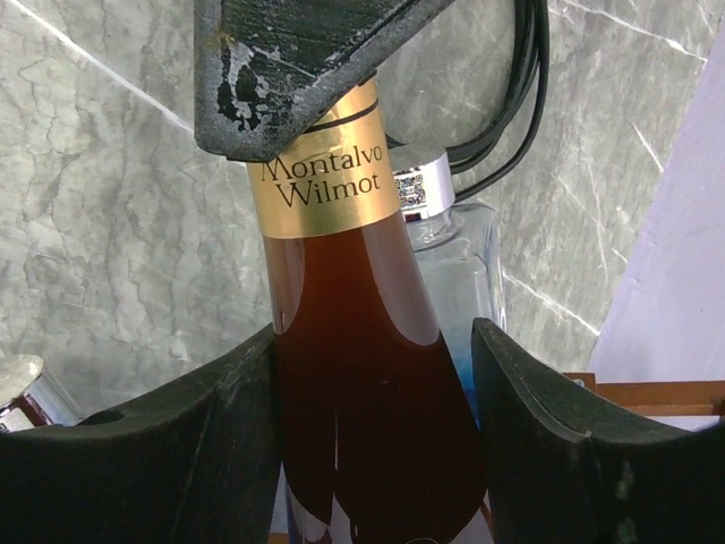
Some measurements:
Operator: Let me check the distance from pixel [667, 109] to the rack bar at [696, 391]. In millimeters, please.
Robot: Around 233 mm.
Operator: Which is closer to the camera if you compare the rack bar at [696, 391] and pixel [667, 109]?
Robot: That's the rack bar at [696, 391].
Operator: Find the distance between pixel [312, 253] and the camera. In millimeters, please.
Robot: Close to 97 mm.
